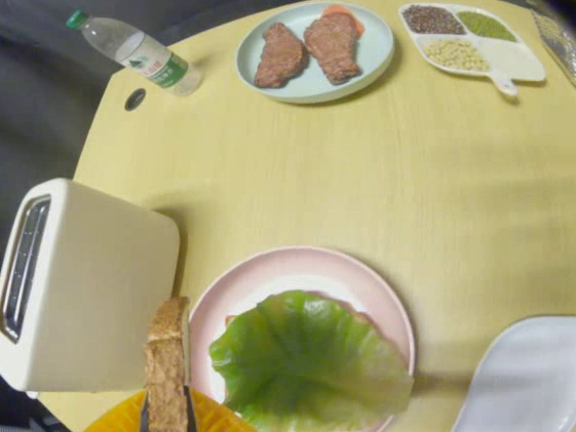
<question>How far apart, point to point, are the yellow table located at x=431, y=181 and the pink plate located at x=381, y=304?
(1) 12.8 cm
(2) 27.9 cm</question>
<answer>1</answer>
<question>depth from camera for the cream toaster located at x=82, y=288
(1) 14.7 cm
(2) 23.8 cm</question>
<answer>2</answer>
<question>How far is the big green leaf located at x=308, y=360 from where the picture was taken?
(1) 11.3 cm
(2) 24.0 cm</question>
<answer>2</answer>
<question>At what distance from the camera does the yellow table located at x=431, y=181 appear?
(1) 49.9 cm
(2) 8.7 cm
(3) 15.6 cm
(4) 27.9 cm</question>
<answer>4</answer>
<question>Can you tell how far the pink plate located at x=381, y=304 is from the camera?
(1) 47.6 cm
(2) 24.2 cm</question>
<answer>2</answer>
<question>Identify the one closer to the camera: point x=212, y=32 or point x=304, y=69.
(1) point x=212, y=32
(2) point x=304, y=69</question>
<answer>2</answer>
<question>What is the depth separation between point x=22, y=381 and point x=259, y=84, the farther of the two?
(1) 31.4 cm
(2) 46.8 cm
(3) 14.1 cm
(4) 21.0 cm</question>
<answer>4</answer>
